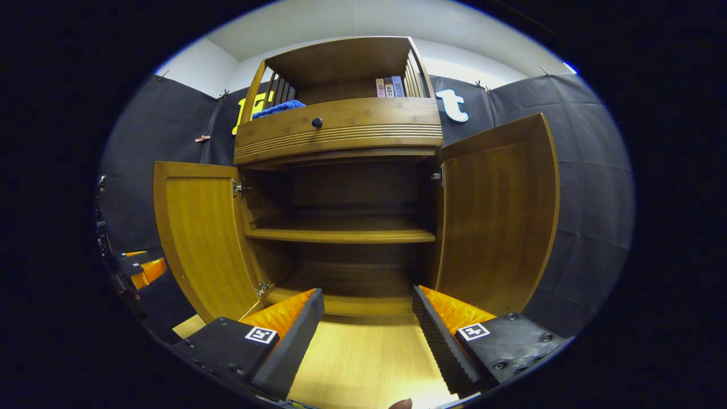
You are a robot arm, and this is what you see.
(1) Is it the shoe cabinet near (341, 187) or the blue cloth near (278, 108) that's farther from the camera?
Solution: The shoe cabinet
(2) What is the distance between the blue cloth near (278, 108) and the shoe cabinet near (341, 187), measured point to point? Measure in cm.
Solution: 47.4 centimeters
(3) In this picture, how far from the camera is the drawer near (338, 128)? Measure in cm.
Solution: 38.3 centimeters
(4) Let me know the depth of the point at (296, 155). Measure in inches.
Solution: 16.2 inches
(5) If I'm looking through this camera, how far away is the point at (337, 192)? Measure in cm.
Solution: 80.7 centimeters
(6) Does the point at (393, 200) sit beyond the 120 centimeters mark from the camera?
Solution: Nope
